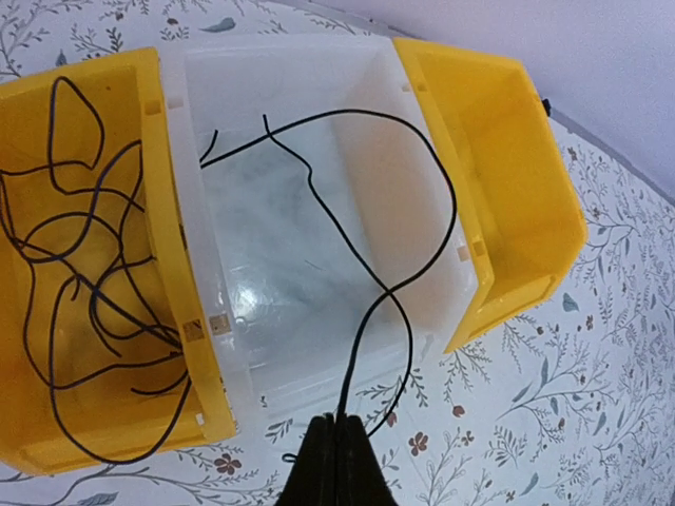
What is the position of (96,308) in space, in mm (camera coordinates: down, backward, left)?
(33, -166, 130)

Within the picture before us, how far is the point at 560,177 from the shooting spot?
0.210m

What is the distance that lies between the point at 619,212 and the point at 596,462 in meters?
0.318

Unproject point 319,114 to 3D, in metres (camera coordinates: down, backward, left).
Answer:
(-0.086, -0.222, 0.010)

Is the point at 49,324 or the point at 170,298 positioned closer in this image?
the point at 170,298

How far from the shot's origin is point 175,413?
0.133m

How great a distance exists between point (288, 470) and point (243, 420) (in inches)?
3.04

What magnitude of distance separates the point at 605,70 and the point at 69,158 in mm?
502

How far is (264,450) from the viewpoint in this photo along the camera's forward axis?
186mm

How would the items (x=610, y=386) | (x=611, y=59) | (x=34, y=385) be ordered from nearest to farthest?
(x=34, y=385)
(x=611, y=59)
(x=610, y=386)

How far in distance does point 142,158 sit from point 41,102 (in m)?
0.067

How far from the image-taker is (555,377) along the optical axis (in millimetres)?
276

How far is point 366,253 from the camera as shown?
0.227m

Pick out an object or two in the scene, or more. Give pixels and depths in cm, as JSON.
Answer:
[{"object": "translucent white bin", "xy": [275, 63], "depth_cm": 15.8}, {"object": "yellow open-fronted bin", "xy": [212, 401], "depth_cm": 12.5}]

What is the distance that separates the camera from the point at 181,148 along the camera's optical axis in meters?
0.125

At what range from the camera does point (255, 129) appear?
0.709 feet

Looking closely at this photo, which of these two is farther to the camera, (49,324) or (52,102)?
(49,324)

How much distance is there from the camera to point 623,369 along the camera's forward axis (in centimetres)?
32.7
